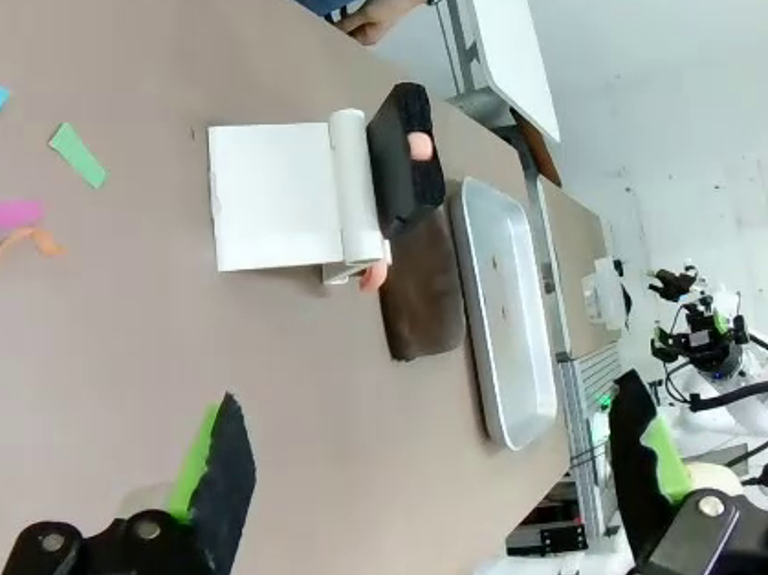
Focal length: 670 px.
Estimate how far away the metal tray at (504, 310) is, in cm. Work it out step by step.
Physical span ≈ 36.4 cm
Edges: (484, 183), (526, 445)
Span in pixels = √((526 − 484)² + (445 − 183)²) = 265 px
Distance from the camera = focal length × physical span / span in pixels = 670 × 36.4 / 265 = 92.0 cm
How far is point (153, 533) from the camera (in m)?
0.091
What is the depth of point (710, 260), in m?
3.322
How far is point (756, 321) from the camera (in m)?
3.134
